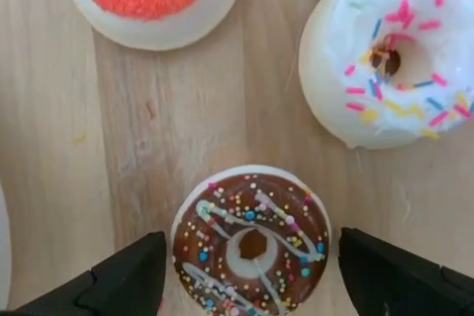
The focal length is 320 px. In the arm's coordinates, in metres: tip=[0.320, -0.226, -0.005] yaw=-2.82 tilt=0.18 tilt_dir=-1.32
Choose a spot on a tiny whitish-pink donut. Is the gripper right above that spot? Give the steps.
Tiny whitish-pink donut: at (402, 64)
Spot straight below the gripper: (249, 237)
Error right in the image ≈ 0.040 m
Error up in the image ≈ 0.053 m
Image right, in the arm's axes = (cos(yaw), sin(yaw)) = (cos(-2.82), sin(-2.82)) = (-0.949, -0.316)
Image up, in the arm's axes = (-sin(yaw), cos(yaw)) = (0.316, -0.949)
Move = error right × image right + error up × image up = 0.040 × (-0.949, -0.316) + 0.053 × (0.316, -0.949) = (-0.021, -0.063) m
Target = tip + move = (0.320, -0.226) + (-0.021, -0.063) = (0.299, -0.289) m
Distance to move = √((-0.021)² + (-0.063)²) = 0.066 m
Lined up (within 0.02 m)? 0.066 ≥ 0.02, so no
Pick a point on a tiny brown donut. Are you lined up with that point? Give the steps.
Tiny brown donut: at (250, 245)
Spot straight below the gripper: (249, 237)
Error right in the image ≈ -0.001 m
Error up in the image ≈ 0.003 m
Image right, in the arm's axes = (cos(yaw), sin(yaw)) = (cos(-2.82), sin(-2.82)) = (-0.949, -0.316)
Image up, in the arm's axes = (-sin(yaw), cos(yaw)) = (0.316, -0.949)
Move = error right × image right + error up × image up = -0.001 × (-0.949, -0.316) + 0.003 × (0.316, -0.949) = (0.002, -0.003) m
Target = tip + move = (0.320, -0.226) + (0.002, -0.003) = (0.322, -0.229) m
Distance to move = √(0.002² + (-0.003)²) = 0.004 m
Lined up (within 0.02 m)? 0.004 < 0.02, so yes
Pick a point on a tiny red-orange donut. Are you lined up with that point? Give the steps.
Tiny red-orange donut: at (154, 15)
Spot straight below the gripper: (249, 237)
Error right in the image ≈ -0.025 m
Error up in the image ≈ 0.063 m
Image right, in the arm's axes = (cos(yaw), sin(yaw)) = (cos(-2.82), sin(-2.82)) = (-0.949, -0.316)
Image up, in the arm's axes = (-sin(yaw), cos(yaw)) = (0.316, -0.949)
Move = error right × image right + error up × image up = -0.025 × (-0.949, -0.316) + 0.063 × (0.316, -0.949) = (0.044, -0.052) m
Target = tip + move = (0.320, -0.226) + (0.044, -0.052) = (0.364, -0.278) m
Distance to move = √(0.044² + (-0.052)²) = 0.068 m
Lined up (within 0.02 m)? 0.068 ≥ 0.02, so no
